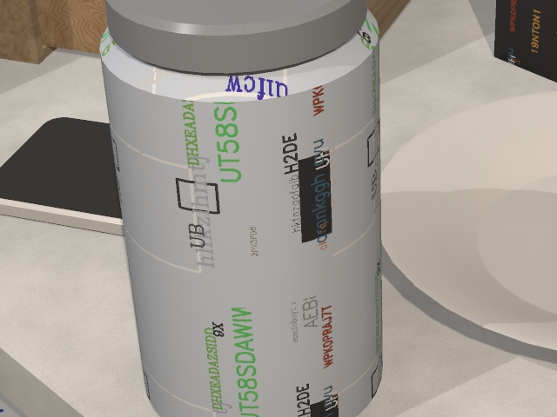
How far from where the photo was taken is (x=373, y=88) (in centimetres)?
39.2

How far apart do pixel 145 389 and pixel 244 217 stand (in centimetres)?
10.9

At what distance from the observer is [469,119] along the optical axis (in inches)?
22.54

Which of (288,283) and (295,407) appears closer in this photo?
(288,283)

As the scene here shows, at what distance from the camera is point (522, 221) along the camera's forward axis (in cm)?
53.5

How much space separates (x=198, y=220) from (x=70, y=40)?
31.3cm

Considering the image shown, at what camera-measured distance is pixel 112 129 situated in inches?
15.70

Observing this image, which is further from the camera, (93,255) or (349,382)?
(93,255)

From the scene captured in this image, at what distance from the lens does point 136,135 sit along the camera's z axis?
383mm

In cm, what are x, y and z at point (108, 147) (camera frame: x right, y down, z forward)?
(-7.3, -2.6, 59.1)

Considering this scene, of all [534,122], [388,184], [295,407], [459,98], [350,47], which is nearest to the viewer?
[350,47]

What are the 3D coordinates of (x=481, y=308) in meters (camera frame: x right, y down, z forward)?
(0.070, 0.034, 0.469)

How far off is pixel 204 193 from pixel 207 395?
2.97 inches

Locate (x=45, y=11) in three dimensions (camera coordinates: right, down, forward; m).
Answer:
(-0.114, -0.097, 0.673)

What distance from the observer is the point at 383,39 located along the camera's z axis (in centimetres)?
68.4

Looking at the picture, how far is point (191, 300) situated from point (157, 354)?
0.033m

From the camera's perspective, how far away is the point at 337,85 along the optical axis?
0.373m

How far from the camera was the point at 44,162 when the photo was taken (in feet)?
1.914

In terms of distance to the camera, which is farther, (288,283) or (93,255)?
(93,255)

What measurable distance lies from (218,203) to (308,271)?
0.119 ft

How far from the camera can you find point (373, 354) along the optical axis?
1.446ft

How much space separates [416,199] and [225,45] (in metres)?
0.191

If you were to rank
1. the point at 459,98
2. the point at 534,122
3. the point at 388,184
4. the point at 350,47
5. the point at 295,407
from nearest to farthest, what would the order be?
the point at 350,47 < the point at 295,407 < the point at 388,184 < the point at 534,122 < the point at 459,98
